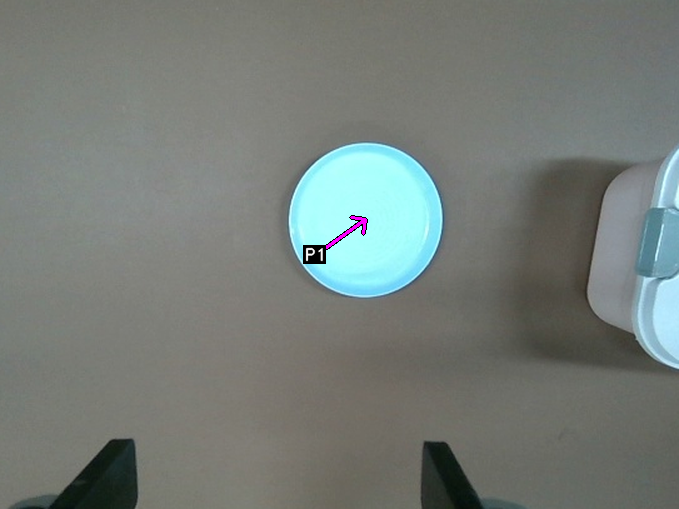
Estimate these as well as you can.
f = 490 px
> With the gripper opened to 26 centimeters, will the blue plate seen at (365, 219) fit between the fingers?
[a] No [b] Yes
b
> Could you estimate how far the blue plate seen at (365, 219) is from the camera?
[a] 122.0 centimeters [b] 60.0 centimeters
b
